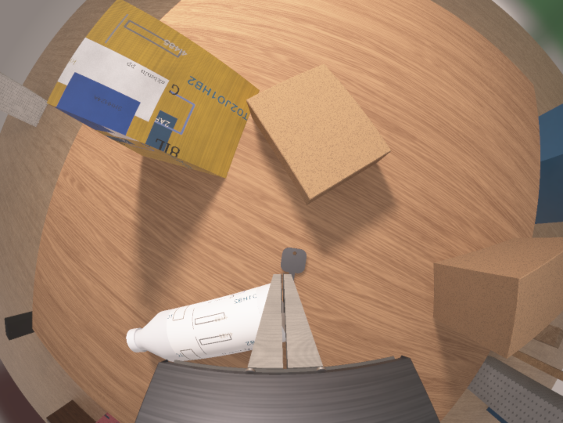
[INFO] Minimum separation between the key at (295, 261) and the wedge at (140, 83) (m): 0.101 m
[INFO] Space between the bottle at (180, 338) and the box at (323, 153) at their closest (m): 0.085 m
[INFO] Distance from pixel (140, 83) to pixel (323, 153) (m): 0.184 m
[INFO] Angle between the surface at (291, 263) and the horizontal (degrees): 0 deg
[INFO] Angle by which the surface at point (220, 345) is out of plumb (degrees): 72 deg
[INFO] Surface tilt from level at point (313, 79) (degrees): 0 deg
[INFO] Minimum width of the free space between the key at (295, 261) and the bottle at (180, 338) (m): 0.006 m
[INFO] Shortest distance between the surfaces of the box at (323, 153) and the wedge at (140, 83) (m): 0.005 m
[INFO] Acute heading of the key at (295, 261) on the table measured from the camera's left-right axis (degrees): 82 deg
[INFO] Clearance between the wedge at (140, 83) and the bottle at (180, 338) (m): 0.122 m
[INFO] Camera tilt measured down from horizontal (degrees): 85 deg
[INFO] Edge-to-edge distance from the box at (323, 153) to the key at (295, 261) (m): 0.047 m
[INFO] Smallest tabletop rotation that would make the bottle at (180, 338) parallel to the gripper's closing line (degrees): 18 deg
